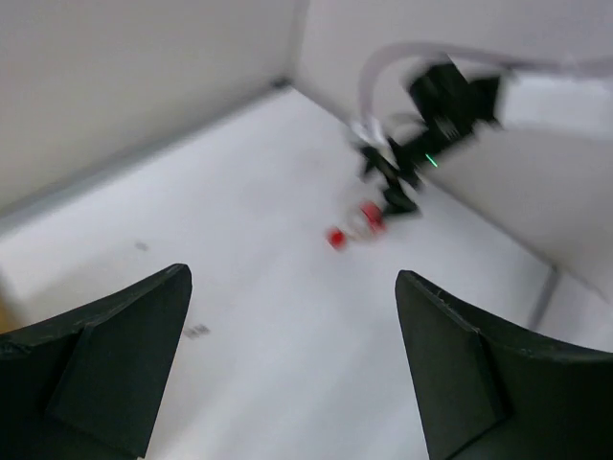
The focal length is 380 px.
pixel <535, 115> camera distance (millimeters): 402
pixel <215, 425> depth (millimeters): 464
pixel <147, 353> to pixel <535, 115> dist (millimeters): 445
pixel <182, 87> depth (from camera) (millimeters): 703
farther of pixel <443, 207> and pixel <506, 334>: pixel <443, 207>
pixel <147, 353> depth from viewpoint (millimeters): 111
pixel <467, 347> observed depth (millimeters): 82
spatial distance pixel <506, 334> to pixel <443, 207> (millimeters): 734
